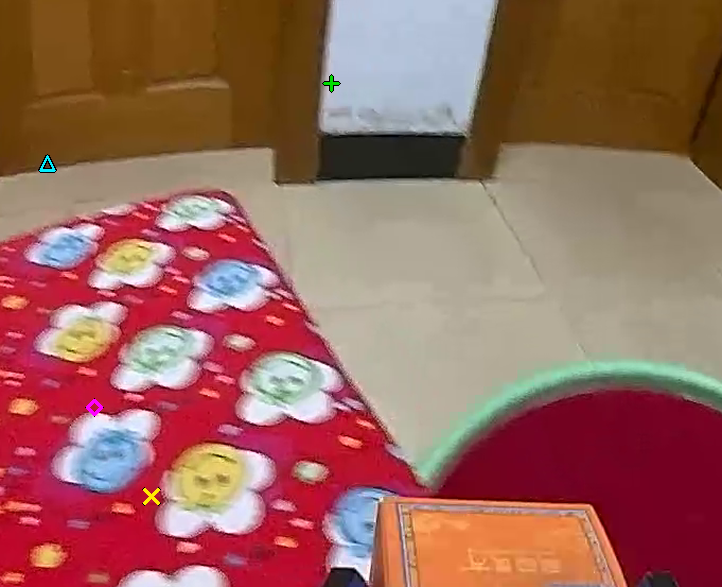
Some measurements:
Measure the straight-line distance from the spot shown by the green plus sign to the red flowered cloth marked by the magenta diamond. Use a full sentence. The distance separating the spot shown by the green plus sign and the red flowered cloth marked by the magenta diamond is roughly 4.2 feet.
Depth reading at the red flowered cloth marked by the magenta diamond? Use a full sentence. The scene depth at the red flowered cloth marked by the magenta diamond is 0.8 feet.
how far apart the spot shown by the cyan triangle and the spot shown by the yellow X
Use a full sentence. Between the spot shown by the cyan triangle and the spot shown by the yellow X, the distance is 5.4 feet.
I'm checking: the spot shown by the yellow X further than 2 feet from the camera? no
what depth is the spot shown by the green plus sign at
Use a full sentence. The image puts the spot shown by the green plus sign at a depth of 4.6 feet.
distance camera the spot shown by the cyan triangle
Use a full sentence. The spot shown by the cyan triangle appears at a camera distance of 5.2 feet.
